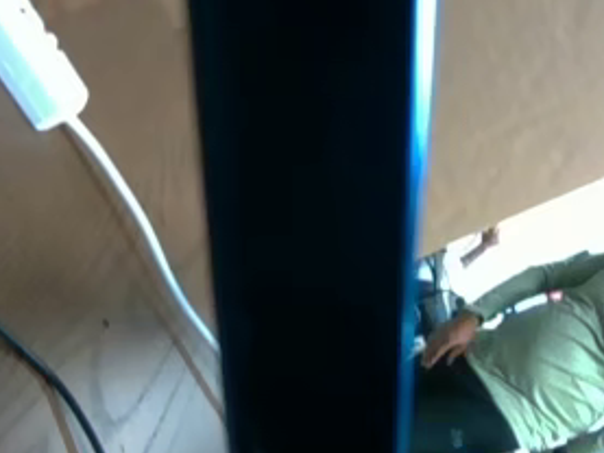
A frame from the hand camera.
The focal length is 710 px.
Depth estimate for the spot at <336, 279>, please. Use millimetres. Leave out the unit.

50

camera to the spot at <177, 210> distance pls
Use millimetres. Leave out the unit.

652

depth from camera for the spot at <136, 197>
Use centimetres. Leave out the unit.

58.6

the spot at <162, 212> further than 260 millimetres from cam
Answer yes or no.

Yes.

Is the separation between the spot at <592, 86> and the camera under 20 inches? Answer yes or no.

No.

